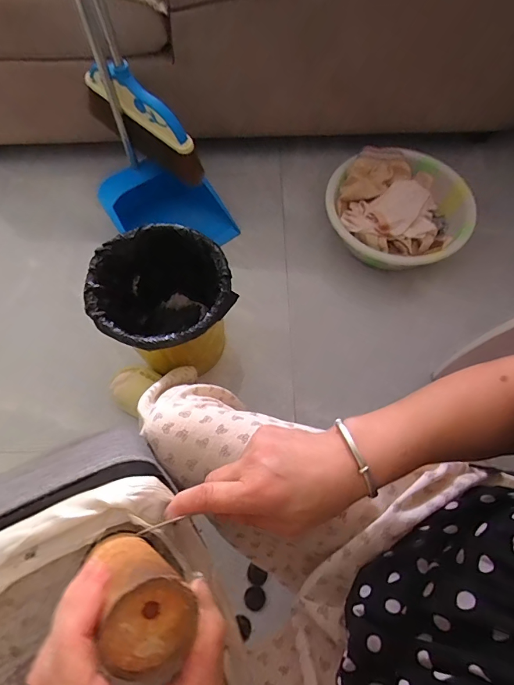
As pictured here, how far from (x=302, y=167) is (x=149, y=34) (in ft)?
1.699

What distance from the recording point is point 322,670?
0.416m

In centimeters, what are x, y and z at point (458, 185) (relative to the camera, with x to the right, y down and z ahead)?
(56.0, -43.7, 109.0)

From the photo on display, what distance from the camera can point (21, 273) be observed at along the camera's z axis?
103.8 cm

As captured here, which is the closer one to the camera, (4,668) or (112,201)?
(4,668)

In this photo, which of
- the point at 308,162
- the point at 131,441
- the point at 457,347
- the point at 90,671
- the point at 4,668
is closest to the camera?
the point at 90,671

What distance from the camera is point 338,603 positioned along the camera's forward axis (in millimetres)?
426

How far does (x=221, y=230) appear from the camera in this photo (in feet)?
3.561

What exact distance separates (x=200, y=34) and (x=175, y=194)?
59.3 centimetres

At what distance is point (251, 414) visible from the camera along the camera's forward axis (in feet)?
1.514

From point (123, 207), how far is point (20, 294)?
344mm

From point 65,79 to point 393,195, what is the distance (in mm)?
839

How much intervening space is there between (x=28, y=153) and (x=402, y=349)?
48.20 inches

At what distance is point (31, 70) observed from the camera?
0.924 metres

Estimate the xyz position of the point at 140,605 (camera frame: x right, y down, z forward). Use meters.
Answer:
(-0.056, 0.127, 0.189)

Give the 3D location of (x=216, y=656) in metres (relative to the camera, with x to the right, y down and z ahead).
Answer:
(-0.021, 0.161, 0.201)

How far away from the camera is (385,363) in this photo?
1004mm

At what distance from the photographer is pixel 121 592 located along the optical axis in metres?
0.186

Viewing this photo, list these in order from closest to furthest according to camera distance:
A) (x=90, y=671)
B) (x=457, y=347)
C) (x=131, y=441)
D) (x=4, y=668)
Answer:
(x=90, y=671), (x=4, y=668), (x=131, y=441), (x=457, y=347)

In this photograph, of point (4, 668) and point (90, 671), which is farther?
point (4, 668)

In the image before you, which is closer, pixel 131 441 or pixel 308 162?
pixel 131 441

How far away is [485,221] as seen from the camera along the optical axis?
106.4cm

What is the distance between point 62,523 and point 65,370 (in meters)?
0.722
